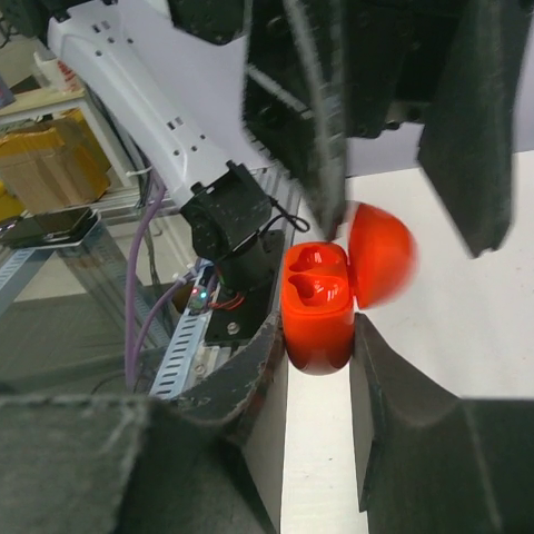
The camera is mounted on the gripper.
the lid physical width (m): 0.021
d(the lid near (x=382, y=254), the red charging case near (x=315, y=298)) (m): 0.023
